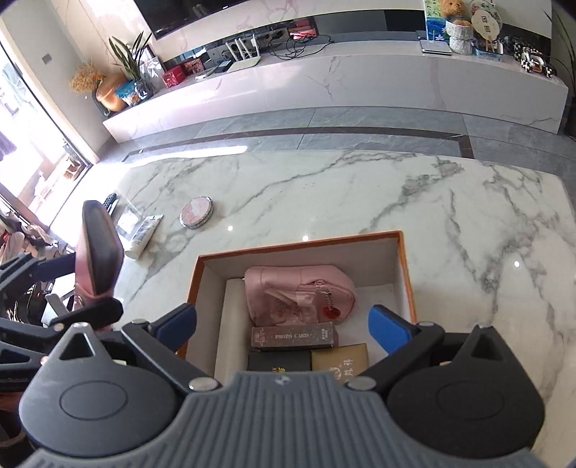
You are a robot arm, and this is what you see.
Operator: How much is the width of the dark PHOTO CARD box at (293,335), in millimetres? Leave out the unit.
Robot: 26
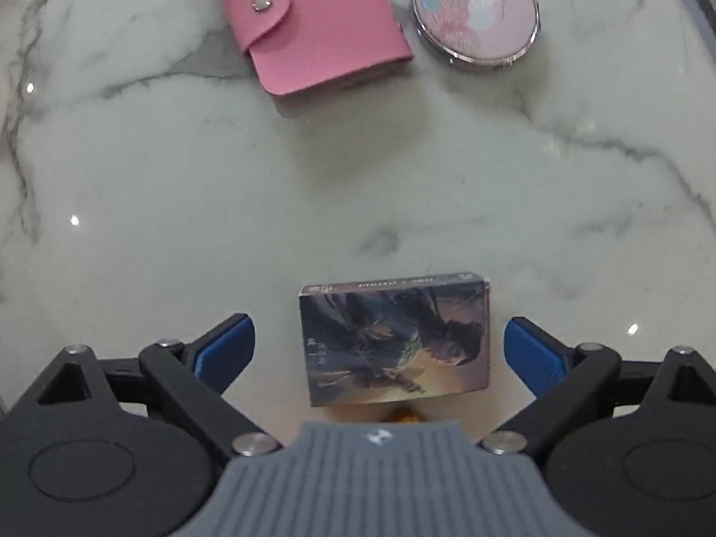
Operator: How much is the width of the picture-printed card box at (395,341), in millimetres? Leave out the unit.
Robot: 50
